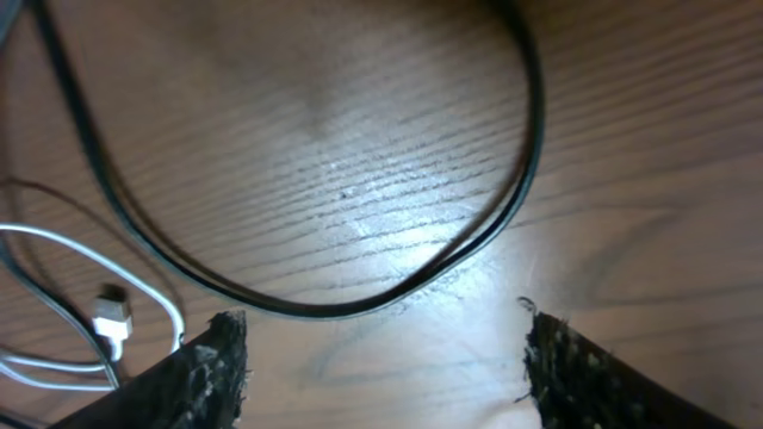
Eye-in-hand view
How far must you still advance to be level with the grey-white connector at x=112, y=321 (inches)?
Roughly 2.9 inches
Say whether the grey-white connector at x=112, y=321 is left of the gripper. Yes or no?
Yes
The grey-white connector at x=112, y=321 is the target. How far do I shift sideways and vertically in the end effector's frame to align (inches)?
5.1 inches to the left / 2.1 inches down
